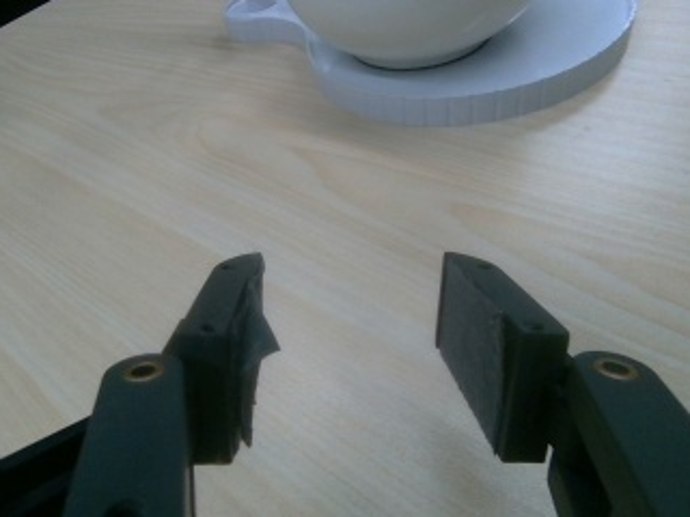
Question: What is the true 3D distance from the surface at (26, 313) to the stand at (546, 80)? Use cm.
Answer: 24.8 centimetres.

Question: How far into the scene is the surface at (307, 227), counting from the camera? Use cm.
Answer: 19.7 centimetres.

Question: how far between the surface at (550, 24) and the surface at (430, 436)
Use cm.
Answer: 20.9 centimetres.

